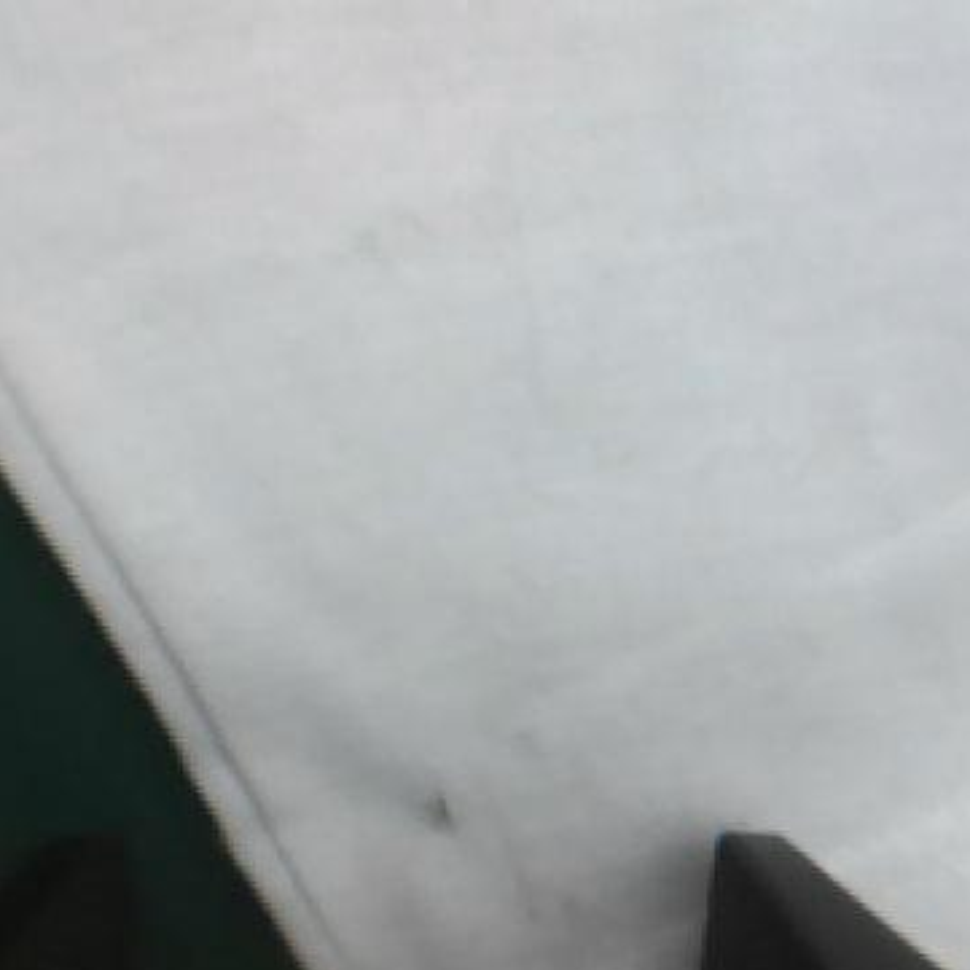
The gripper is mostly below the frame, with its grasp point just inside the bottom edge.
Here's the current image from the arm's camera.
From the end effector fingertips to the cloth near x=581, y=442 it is 0.046 metres.
